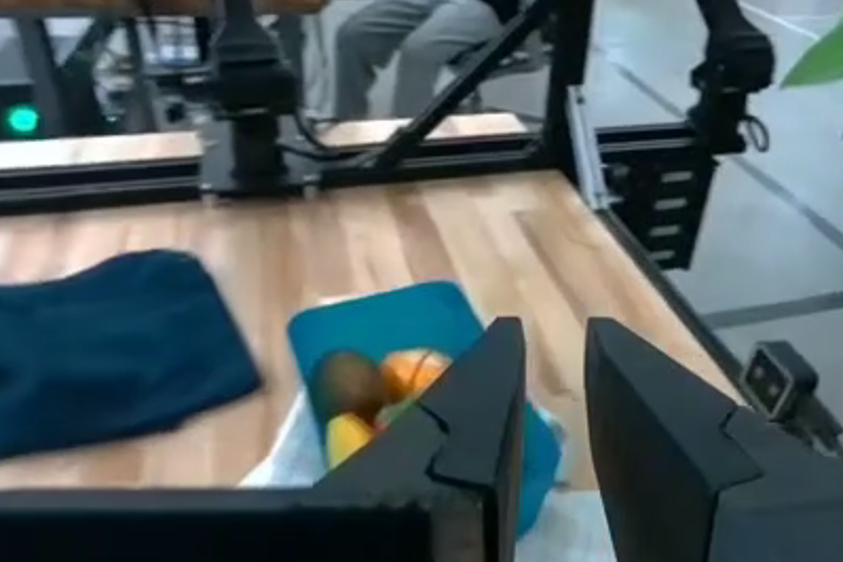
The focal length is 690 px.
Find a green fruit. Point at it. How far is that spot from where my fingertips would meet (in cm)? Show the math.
Where the fingertips would meet: pixel (566, 353), depth: about 11.0 cm
Green fruit: pixel (345, 387), depth: about 45.1 cm
Forward = object depth - fingertip depth = 45.1 - 11.0 = 34.1 cm
Right of the fingertips: about -11.4 cm
Down from the fingertips: about 8.2 cm
Distance = sqrt(forward^2 + right^2 + down^2) = sqrt(34.1^2 + (-11.4)^2 + 8.2^2) = 36.9 cm
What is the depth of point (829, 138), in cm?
336.5
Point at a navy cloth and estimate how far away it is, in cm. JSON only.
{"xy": [87, 356], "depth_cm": 51.5}
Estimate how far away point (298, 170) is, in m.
0.782
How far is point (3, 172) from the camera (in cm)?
74.8
